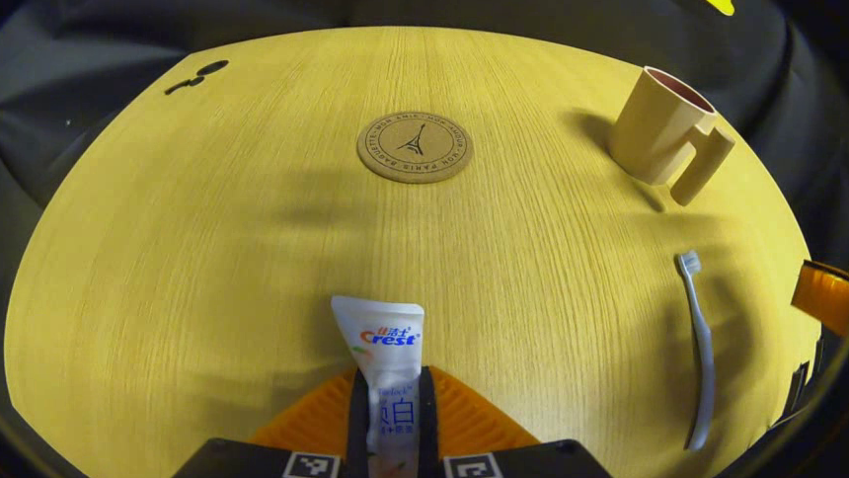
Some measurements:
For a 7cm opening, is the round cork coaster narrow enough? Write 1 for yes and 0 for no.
0
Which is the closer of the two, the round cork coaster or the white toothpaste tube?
Looks like the white toothpaste tube.
